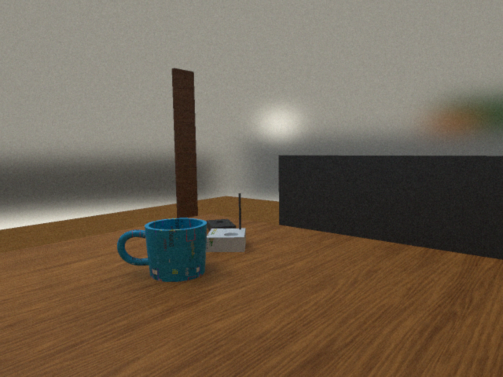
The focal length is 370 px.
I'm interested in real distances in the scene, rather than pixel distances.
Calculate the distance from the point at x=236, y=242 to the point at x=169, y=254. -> Roughly 0.154 m.
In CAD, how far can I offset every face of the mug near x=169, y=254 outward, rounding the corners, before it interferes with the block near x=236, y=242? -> Roughly 0.060 m.
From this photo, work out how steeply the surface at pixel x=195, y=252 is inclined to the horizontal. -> Roughly 86 degrees.
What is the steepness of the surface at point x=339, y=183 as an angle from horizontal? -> Roughly 90 degrees.
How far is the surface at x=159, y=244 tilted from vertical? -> Roughly 3 degrees.
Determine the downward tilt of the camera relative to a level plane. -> Roughly 6 degrees.
